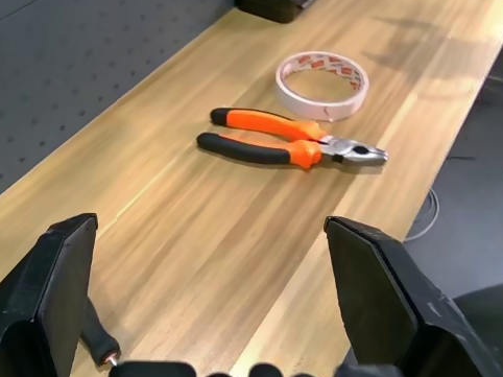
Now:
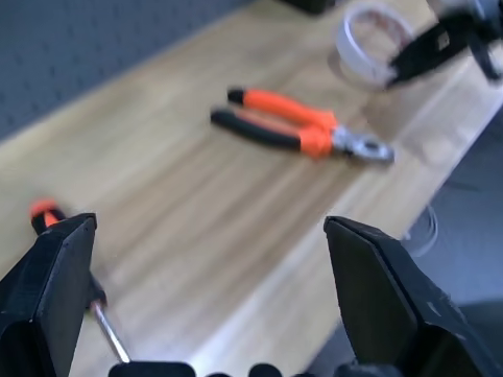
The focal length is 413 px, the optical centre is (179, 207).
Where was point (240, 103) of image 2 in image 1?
[224, 125]
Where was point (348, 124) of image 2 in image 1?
[333, 131]
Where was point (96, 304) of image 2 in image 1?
[110, 355]
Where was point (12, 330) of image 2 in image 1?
on the gripper
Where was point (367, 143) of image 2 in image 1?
[356, 147]
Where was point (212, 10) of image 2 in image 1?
[183, 33]
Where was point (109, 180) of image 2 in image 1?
[104, 222]
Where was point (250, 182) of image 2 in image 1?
[246, 203]
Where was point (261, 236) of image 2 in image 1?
[264, 258]
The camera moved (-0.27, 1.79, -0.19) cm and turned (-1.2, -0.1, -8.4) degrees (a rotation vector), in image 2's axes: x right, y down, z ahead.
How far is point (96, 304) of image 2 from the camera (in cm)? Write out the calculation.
Match in image 1: (110, 355)
Lens distortion: small
With the camera's turn undone = (110, 355) rotated by (1.2, 0.1, 8.4) degrees = (91, 334)
Shift in y = 334 - 304 = 30 px
Pixels from centre = 334 - 207 = 127 px
Depth = (focal length * move down - pixels from centre * move ahead) / shift = (413 * 1.79 - 127 * (-0.19)) / 30 = (739.27 - (-24.13)) / 30 = 763.4 / 30 = 25.4 cm
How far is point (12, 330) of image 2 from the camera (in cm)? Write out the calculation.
Match in image 1: it moves with the camera, so can't triangulate
Depth by eye: about 7.8 cm
